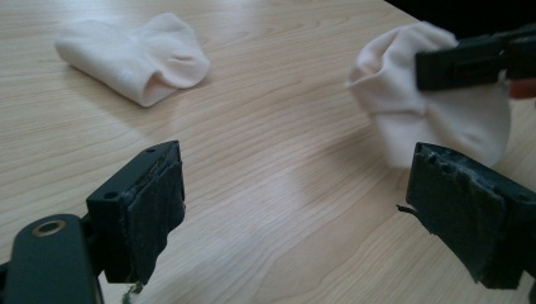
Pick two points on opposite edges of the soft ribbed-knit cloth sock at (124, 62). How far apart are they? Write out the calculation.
Real span ~ 9.2 cm
Opposite edges: (77, 67), (204, 55)
Apparent span = sqrt((204 - 77)**2 + (67 - 55)**2) = 128 px
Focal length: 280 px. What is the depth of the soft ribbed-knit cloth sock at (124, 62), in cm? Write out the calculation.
Depth = focal length * real span / apparent span = 280 * 9.2 / 128 = 20.1 cm
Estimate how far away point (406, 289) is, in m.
0.149
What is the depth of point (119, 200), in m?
0.060
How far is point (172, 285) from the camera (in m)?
0.126
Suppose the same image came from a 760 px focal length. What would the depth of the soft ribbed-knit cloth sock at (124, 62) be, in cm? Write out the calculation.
Depth = focal length * real span / apparent span = 760 * 9.2 / 128 = 54.6 cm
